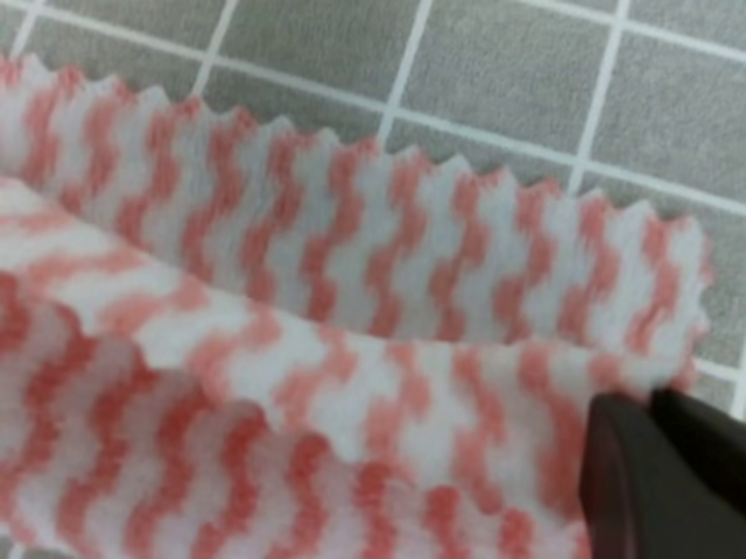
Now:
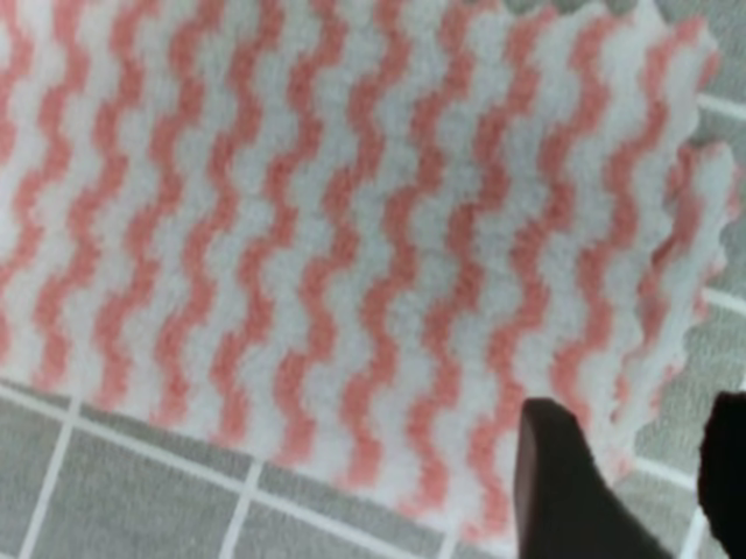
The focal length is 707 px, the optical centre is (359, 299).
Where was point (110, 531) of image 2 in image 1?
out of view
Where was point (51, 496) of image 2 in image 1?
out of view
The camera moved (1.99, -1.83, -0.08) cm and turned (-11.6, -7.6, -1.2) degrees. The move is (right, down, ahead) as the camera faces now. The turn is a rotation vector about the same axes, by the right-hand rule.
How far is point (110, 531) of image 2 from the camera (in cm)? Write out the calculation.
In image 1: out of view, so can't triangulate
Depth by eye ≈ 17.2 cm
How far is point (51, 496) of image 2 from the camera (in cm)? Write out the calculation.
In image 1: out of view, so can't triangulate
Depth by eye ≈ 17.3 cm
